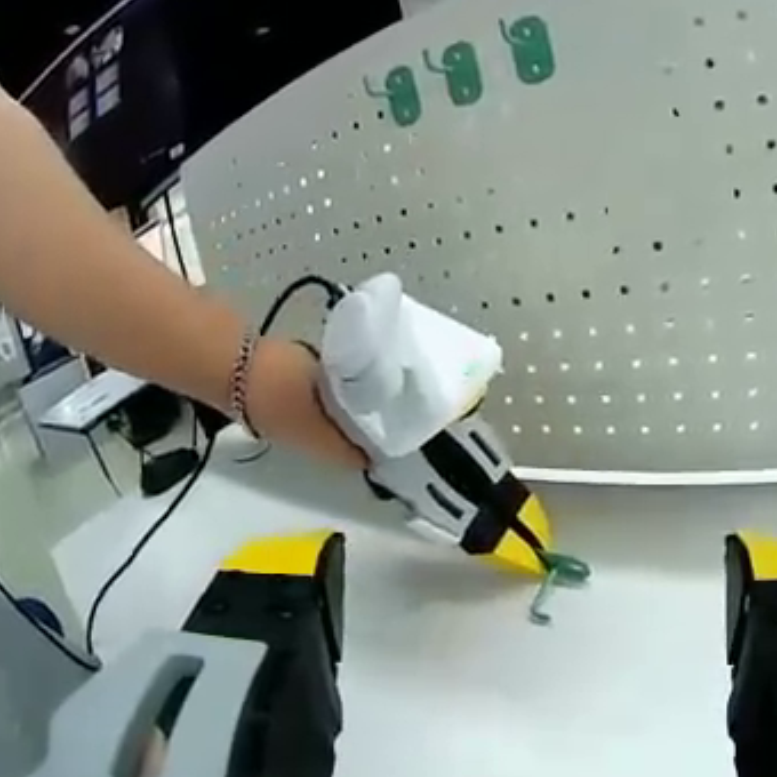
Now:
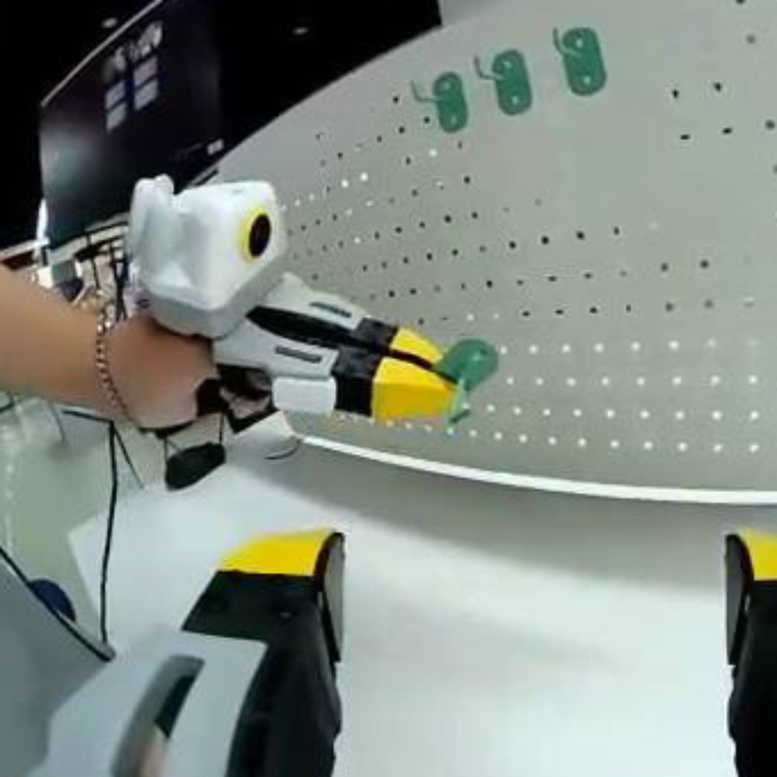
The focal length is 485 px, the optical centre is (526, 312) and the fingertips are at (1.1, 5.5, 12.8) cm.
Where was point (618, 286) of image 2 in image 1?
[573, 272]
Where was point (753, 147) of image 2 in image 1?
[704, 128]
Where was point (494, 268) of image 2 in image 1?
[451, 259]
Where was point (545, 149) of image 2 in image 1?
[497, 139]
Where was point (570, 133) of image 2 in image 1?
[522, 122]
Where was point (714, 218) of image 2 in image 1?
[667, 200]
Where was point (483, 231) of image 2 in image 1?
[439, 223]
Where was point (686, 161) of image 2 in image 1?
[639, 144]
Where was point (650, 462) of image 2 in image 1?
[613, 446]
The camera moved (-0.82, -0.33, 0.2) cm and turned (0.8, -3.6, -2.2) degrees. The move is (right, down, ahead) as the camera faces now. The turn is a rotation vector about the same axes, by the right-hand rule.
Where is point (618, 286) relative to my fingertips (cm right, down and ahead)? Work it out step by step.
In image 1: (573, 272)
Lens distortion: small
Corrected for the turn = (573, 272) rotated by (-0.8, 3.6, 2.2) degrees = (605, 281)
Disparity in x = 605 - 618 = -13 px
Pixels from centre = 605 - 526 = 79 px
Depth = (focal length * move right - pixels from centre * move ahead) / disparity = (485 * (-0.82) - 79 * 0.2) / (-13) = (-397.7 - 15.8) / (-13) = -413.5 / (-13) = 31.8 cm
Right of the camera = (x - centre x) * depth / focal length = (618 - 526) * 31.8 / 485 = 6.0 cm
Down from the camera = (y - centre y) * depth / focal length = (286 - 312) * 31.8 / 485 = -1.7 cm
From the fingertips = (right, down, depth) - fingertips = (6.0, -1.7, 31.8) - (1.1, 5.5, 12.8) = (4.9, -7.2, 19.0) cm
Between the fingers? no
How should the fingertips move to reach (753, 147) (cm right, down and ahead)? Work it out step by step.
In image 1: (704, 128)
Lens distortion: too large to triangulate
Estimated depth ~ 24.4 cm
Right of the camera ~ 12.9 cm
Down from the camera ~ -9.4 cm
From the fingertips = (right, down, depth) - fingertips = (12.9, -9.4, 24.4) - (1.1, 5.5, 12.8) = (11.8, -14.9, 11.6) cm
Between the fingers? no
